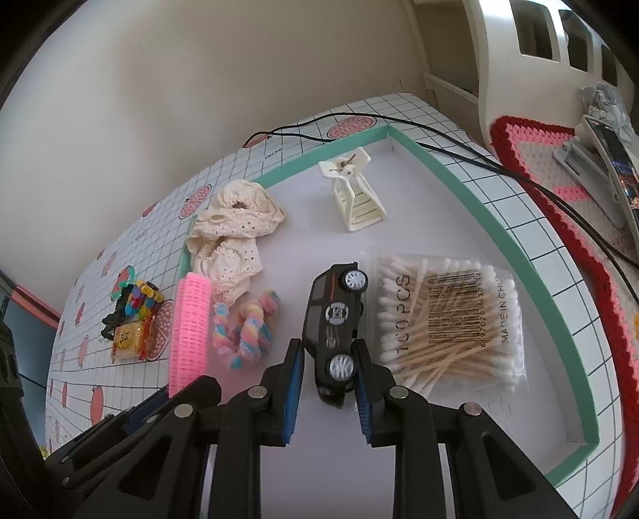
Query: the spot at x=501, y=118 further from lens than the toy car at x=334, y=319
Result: Yes.
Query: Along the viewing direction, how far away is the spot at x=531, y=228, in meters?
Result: Approximately 0.129 m.
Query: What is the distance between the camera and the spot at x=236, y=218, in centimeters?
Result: Approximately 17.2 cm.
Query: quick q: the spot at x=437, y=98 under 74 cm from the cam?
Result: Yes.
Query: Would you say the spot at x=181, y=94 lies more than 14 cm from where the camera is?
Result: Yes.
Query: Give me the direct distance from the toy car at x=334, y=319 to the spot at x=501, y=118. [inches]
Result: Approximately 10.1 in.
